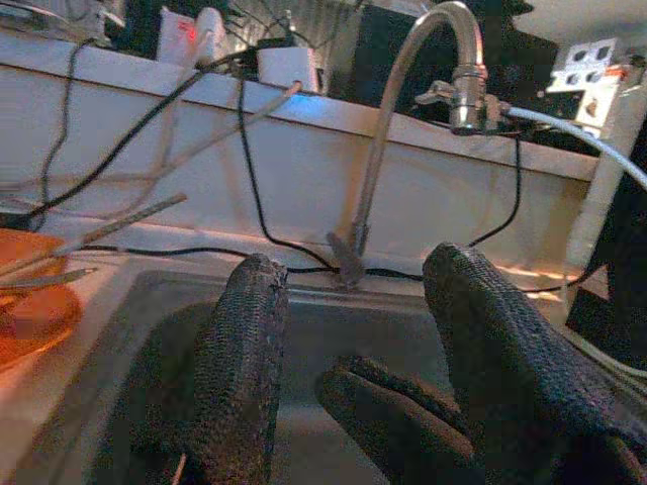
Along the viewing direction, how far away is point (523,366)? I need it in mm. About 63 mm from the camera.
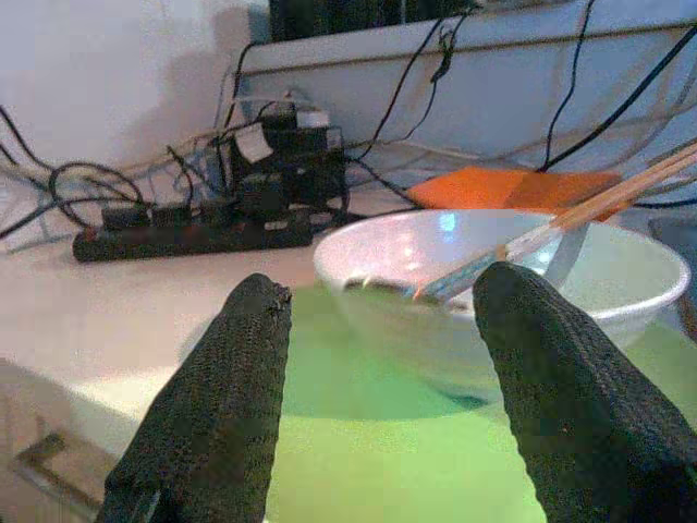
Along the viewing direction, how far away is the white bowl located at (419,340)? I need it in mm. About 163 mm from the camera.
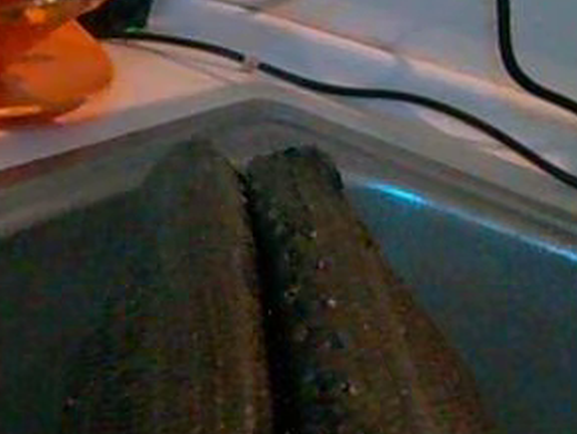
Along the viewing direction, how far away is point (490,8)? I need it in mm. About 452 mm from the camera.
